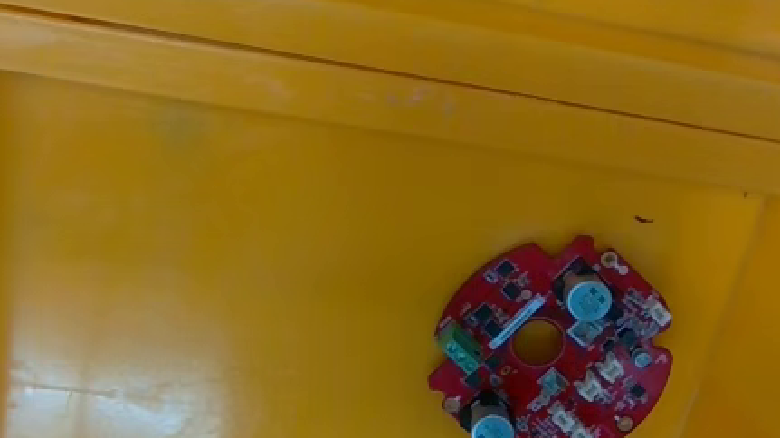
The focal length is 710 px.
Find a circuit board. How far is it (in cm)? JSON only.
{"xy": [605, 370], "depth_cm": 27.4}
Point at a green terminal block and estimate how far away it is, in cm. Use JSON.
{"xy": [455, 341], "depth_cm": 26.3}
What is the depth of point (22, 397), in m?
0.278
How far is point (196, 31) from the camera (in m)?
0.176
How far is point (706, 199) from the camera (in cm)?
27.1
